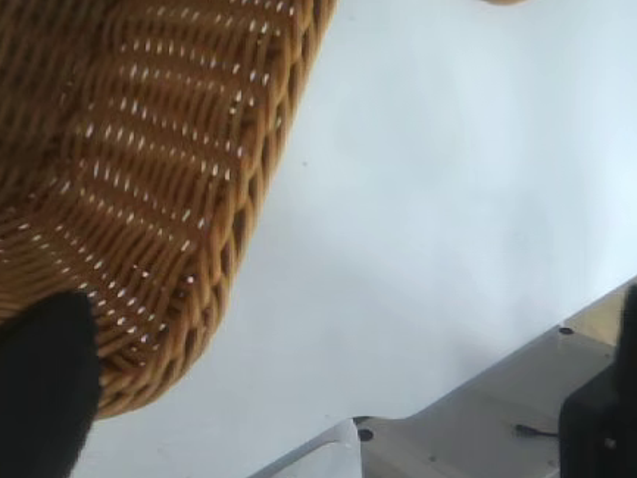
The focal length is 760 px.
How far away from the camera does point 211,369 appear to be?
14.48 inches

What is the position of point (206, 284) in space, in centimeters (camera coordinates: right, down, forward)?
(-3.3, 1.3, 23.1)

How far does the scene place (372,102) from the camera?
394 mm

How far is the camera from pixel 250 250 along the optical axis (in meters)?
0.365

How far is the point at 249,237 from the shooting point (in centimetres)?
23.7

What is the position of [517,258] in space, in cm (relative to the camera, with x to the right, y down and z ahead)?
(13.6, 1.3, 51.6)

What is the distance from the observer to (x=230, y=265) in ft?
0.769

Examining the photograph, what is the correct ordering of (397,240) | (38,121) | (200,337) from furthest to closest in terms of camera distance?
(397,240)
(38,121)
(200,337)

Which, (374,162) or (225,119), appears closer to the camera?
(225,119)

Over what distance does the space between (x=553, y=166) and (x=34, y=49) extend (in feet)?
1.208

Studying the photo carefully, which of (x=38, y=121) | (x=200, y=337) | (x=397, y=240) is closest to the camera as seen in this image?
(x=200, y=337)

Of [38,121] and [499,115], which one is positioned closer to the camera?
[38,121]

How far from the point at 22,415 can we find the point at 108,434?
0.248 meters

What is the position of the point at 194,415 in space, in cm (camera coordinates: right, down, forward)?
(-5.7, 8.2, 36.9)

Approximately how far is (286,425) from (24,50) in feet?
0.774

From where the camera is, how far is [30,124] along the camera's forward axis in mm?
265

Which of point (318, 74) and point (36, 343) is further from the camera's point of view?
point (318, 74)

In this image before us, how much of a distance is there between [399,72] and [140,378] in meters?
0.239

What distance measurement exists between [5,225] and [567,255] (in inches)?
16.29

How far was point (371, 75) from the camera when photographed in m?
0.388

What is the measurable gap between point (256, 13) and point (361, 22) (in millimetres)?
145

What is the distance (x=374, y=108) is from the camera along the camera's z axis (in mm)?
395

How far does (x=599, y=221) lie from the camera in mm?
578
